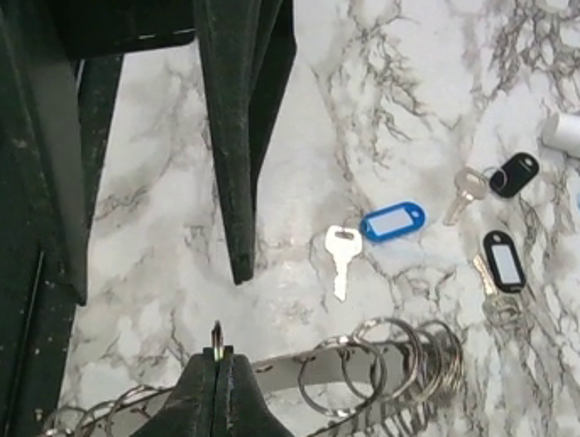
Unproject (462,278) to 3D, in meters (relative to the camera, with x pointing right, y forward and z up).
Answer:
(0.117, 0.460, -0.042)

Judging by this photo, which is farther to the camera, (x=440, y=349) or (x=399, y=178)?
(x=399, y=178)

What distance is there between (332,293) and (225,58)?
312 millimetres

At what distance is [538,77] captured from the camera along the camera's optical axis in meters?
0.56

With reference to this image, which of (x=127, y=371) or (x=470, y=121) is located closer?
(x=127, y=371)

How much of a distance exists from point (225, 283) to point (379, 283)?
0.338ft

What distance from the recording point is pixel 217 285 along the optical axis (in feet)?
1.41

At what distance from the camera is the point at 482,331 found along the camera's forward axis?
0.44 meters

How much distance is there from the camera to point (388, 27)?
1.818 feet

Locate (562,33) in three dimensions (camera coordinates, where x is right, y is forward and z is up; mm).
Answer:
(226, 582, 153)

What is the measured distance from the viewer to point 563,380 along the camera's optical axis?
1.435ft

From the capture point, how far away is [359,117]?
0.51m

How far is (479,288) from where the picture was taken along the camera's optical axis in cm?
45.9

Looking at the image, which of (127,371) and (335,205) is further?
(335,205)

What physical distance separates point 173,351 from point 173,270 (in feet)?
0.18

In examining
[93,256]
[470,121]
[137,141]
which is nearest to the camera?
[93,256]

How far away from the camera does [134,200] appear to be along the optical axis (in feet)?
1.47

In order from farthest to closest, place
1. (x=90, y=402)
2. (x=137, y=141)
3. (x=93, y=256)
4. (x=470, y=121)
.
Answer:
(x=470, y=121) → (x=137, y=141) → (x=93, y=256) → (x=90, y=402)

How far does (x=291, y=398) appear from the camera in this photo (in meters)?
0.40

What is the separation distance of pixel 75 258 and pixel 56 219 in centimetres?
1.2

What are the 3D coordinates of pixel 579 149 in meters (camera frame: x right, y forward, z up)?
(0.212, 0.507, 0.049)

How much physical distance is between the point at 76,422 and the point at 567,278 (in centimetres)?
34.3

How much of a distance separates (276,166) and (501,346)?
0.20m
